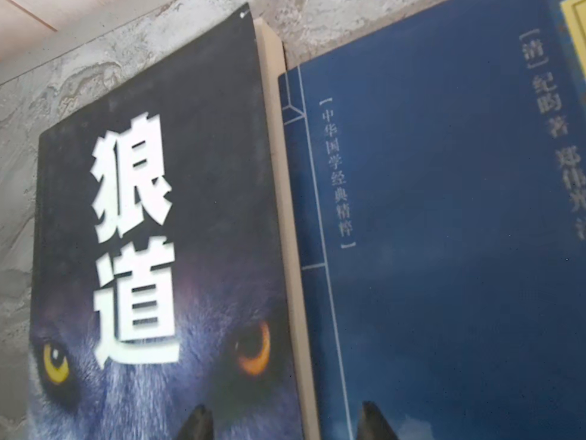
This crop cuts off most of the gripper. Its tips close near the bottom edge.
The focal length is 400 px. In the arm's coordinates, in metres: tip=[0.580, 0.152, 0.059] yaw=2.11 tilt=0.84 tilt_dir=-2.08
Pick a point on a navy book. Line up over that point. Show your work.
Navy book: pixel (585, 160)
Where the gripper would land: (337, 403)
Offset right in the picture: about 0.069 m
Offset up in the picture: about 0.059 m
Picture right, in the arm's axes = (cos(yaw), sin(yaw)) = (cos(2.11), sin(2.11)) = (-0.513, 0.858)
Picture up, in the arm's axes = (-sin(yaw), cos(yaw)) = (-0.858, -0.513)
Move = offset right * picture right + offset up * picture up = 0.069 * (-0.513, 0.858) + 0.059 * (-0.858, -0.513) = (-0.086, 0.029) m
Goal = tip + move = (0.580, 0.152) + (-0.086, 0.029) = (0.494, 0.181) m
Distance to move = sqrt((-0.086)^2 + 0.029^2) = 0.091 m
Lined up to begin with (within 0.02 m)? 0.091 >= 0.02, so no
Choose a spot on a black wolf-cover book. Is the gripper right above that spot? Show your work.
Black wolf-cover book: pixel (160, 314)
Where the gripper would land: (337, 403)
Offset right in the picture: about -0.071 m
Offset up in the picture: about 0.022 m
Picture right, in the arm's axes = (cos(yaw), sin(yaw)) = (cos(2.11), sin(2.11)) = (-0.513, 0.858)
Picture up, in the arm's axes = (-sin(yaw), cos(yaw)) = (-0.858, -0.513)
Move = offset right * picture right + offset up * picture up = -0.071 * (-0.513, 0.858) + 0.022 * (-0.858, -0.513) = (0.018, -0.072) m
Goal = tip + move = (0.580, 0.152) + (0.018, -0.072) = (0.598, 0.080) m
Distance to move = sqrt(0.018^2 + (-0.072)^2) = 0.074 m
Lined up (within 0.02 m)? 0.074 >= 0.02, so no
